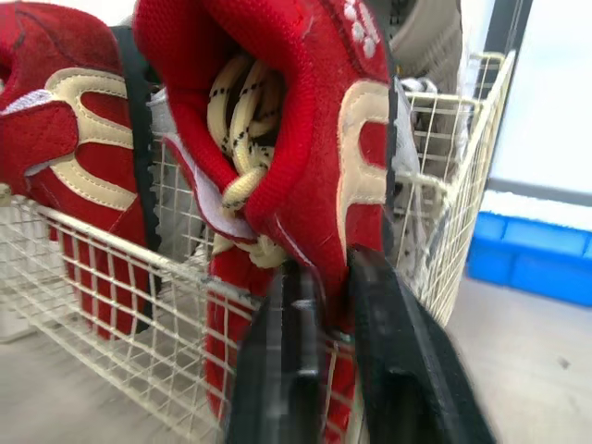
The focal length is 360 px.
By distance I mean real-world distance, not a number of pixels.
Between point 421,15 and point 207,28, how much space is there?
17.8cm

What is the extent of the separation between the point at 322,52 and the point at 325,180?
0.089 feet

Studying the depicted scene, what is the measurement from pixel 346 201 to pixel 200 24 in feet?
0.17

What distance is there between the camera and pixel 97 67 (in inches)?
6.47

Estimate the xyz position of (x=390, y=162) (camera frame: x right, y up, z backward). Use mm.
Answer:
(29, 19, -109)

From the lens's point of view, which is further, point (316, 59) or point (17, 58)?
point (17, 58)

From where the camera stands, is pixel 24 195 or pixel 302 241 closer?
pixel 302 241

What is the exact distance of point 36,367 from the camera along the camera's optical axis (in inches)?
8.17

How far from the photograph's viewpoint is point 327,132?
7.9cm

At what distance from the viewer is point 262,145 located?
0.295 ft

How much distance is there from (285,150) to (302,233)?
0.02 metres

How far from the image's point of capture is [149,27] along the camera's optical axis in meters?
0.08

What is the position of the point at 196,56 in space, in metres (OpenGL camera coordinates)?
(-0.023, 0.039, -0.083)

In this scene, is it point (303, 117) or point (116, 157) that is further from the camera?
point (116, 157)

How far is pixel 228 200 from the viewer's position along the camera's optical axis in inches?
3.30

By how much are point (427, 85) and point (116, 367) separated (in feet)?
0.81

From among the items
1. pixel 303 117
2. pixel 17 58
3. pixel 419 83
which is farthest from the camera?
pixel 419 83

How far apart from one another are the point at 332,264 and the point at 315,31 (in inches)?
1.93

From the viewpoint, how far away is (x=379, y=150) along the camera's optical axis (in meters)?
0.10

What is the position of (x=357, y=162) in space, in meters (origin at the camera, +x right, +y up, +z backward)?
(0.016, 0.016, -0.092)

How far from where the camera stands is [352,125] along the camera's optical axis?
8.8 cm

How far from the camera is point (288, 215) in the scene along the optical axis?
0.240ft

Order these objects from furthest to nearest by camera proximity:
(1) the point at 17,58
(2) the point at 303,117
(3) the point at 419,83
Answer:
1. (3) the point at 419,83
2. (1) the point at 17,58
3. (2) the point at 303,117
